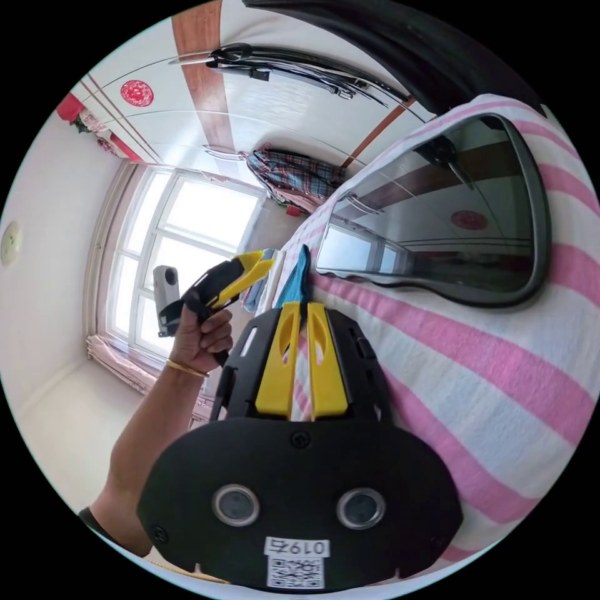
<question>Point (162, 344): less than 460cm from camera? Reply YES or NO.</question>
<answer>YES</answer>
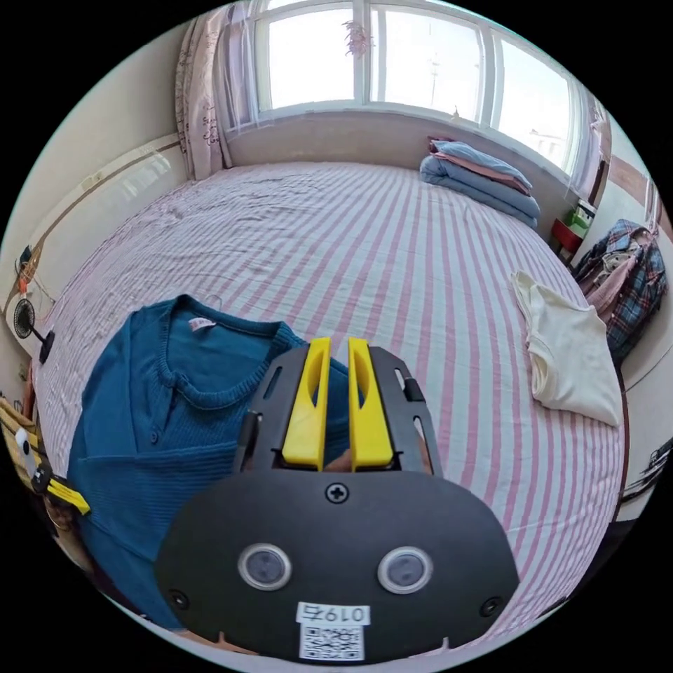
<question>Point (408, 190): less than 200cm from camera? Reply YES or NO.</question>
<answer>YES</answer>
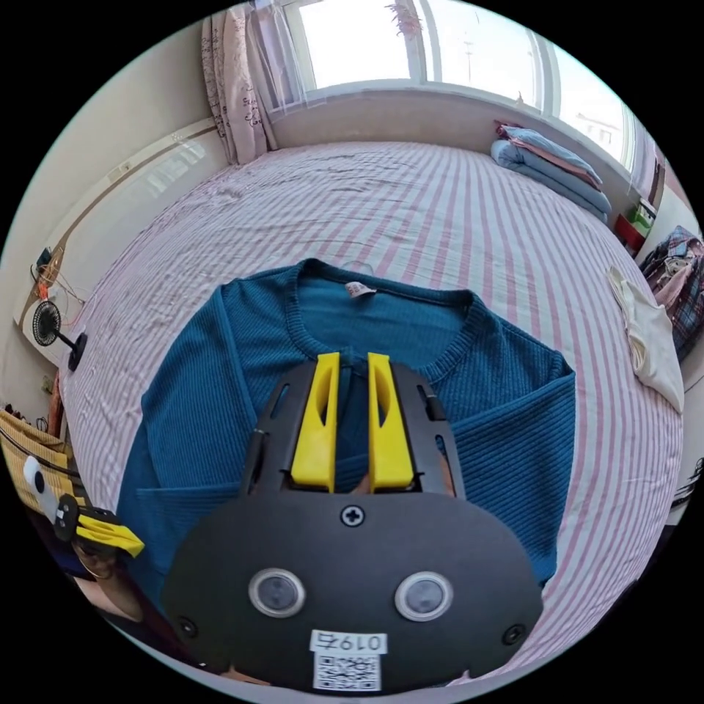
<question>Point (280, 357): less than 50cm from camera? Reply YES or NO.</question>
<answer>YES</answer>
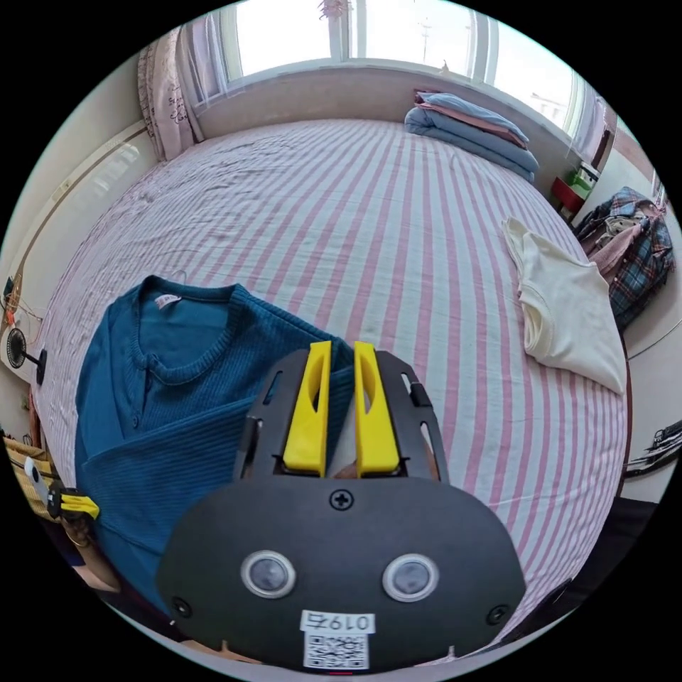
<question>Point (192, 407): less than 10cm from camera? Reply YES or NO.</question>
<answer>NO</answer>
